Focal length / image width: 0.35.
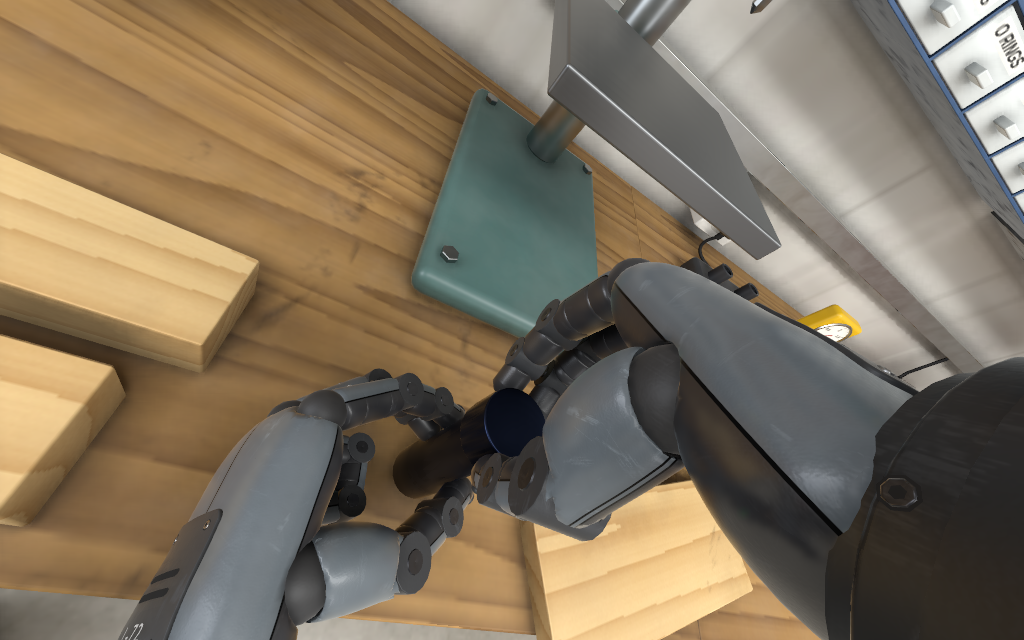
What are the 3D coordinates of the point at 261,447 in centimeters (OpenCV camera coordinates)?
(-9.2, 4.7, 14.2)

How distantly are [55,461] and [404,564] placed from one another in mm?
145

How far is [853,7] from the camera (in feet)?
1.633

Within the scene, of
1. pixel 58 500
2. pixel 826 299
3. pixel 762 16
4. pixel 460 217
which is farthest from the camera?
pixel 826 299

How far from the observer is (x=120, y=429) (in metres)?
0.186

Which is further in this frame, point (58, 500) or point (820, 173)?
point (820, 173)

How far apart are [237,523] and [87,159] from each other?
0.257m

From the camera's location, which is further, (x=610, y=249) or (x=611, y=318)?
(x=610, y=249)

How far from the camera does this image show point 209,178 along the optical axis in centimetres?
26.9

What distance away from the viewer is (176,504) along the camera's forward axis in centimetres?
18.5

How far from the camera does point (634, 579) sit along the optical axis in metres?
0.290

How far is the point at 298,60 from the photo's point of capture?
1.220ft

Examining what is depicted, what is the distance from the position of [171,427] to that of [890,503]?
0.876 feet

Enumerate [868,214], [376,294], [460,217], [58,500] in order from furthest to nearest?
[868,214]
[460,217]
[376,294]
[58,500]

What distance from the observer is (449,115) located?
1.559ft

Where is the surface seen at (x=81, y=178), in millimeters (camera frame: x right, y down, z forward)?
(-251, -83, 226)

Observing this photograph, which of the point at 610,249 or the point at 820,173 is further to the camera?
the point at 820,173

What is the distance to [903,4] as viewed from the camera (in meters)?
0.375

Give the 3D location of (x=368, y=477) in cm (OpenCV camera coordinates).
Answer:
(-8.8, 9.7, 23.7)

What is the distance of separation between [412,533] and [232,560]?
68 millimetres

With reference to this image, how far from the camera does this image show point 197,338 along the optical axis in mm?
188

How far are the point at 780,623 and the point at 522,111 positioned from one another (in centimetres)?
70.3

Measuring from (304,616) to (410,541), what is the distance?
0.156 feet
